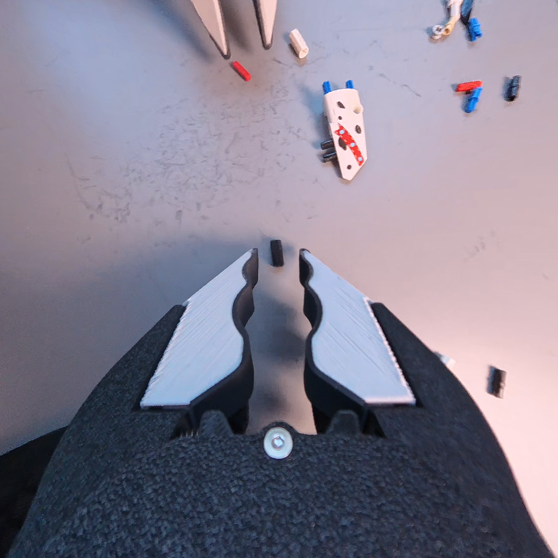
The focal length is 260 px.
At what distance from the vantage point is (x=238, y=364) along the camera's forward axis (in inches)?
2.85

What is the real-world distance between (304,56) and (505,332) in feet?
0.740

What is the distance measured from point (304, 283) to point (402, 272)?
0.073 m

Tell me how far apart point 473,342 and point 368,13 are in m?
0.238

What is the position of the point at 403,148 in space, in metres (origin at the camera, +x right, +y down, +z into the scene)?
(0.084, -0.088, 0.171)

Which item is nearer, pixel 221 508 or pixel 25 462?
pixel 221 508

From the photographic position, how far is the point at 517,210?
164mm

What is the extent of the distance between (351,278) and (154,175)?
146mm

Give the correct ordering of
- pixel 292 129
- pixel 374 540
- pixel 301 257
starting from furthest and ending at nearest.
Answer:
pixel 292 129, pixel 301 257, pixel 374 540

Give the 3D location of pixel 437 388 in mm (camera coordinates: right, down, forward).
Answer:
(41, 28, 66)

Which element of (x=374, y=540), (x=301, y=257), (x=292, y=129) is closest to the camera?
(x=374, y=540)

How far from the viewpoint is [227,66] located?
0.180m

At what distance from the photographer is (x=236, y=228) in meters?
0.165

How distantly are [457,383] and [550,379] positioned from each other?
0.145m

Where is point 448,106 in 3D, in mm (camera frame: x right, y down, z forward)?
(116, -119, 174)

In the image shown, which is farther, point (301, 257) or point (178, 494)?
point (301, 257)

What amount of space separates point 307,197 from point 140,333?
0.136 meters

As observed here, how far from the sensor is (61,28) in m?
0.184

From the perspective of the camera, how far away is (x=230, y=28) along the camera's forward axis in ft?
0.603

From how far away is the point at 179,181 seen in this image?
17.0 centimetres

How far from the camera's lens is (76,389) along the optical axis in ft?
0.504

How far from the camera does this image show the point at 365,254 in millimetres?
162
